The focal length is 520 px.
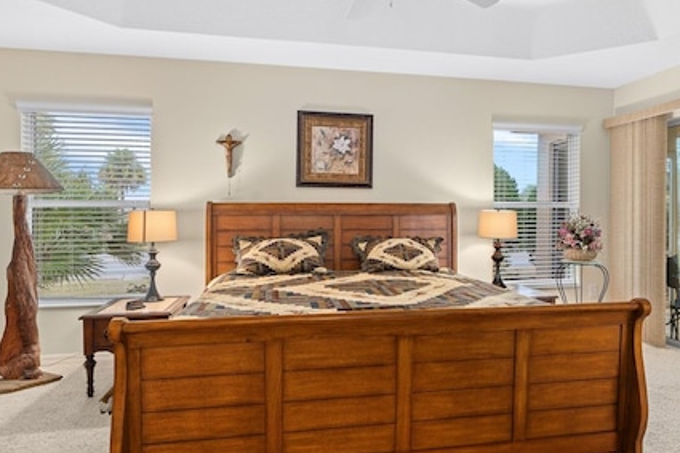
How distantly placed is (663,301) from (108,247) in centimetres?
487

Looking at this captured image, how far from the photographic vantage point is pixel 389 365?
2142mm

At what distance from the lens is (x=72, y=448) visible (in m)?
2.79

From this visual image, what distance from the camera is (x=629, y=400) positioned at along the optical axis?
7.26ft

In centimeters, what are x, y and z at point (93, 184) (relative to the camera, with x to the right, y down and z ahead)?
(-199, -34, 446)

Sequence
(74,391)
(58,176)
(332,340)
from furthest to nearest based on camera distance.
(58,176) > (74,391) > (332,340)

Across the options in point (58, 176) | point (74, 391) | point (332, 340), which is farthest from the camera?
point (58, 176)

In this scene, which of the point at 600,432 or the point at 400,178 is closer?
the point at 600,432

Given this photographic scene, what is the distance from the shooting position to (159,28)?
3783 millimetres

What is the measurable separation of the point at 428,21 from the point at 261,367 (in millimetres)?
3069

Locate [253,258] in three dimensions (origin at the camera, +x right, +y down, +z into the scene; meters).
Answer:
(-0.63, 0.24, 3.95)

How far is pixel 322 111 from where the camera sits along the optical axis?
15.2ft

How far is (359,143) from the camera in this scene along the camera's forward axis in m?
4.66

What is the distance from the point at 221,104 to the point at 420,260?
214 cm

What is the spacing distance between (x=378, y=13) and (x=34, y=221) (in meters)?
3.19

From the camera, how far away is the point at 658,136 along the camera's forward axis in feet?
14.3

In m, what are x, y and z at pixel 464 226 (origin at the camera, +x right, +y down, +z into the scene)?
(1.20, 0.00, 4.81)

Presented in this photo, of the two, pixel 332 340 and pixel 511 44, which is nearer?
pixel 332 340

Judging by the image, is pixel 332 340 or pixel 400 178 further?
pixel 400 178

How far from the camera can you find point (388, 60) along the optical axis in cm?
431

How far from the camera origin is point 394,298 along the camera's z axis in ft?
9.44

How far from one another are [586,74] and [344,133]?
7.49 ft

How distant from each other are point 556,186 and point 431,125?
1477mm
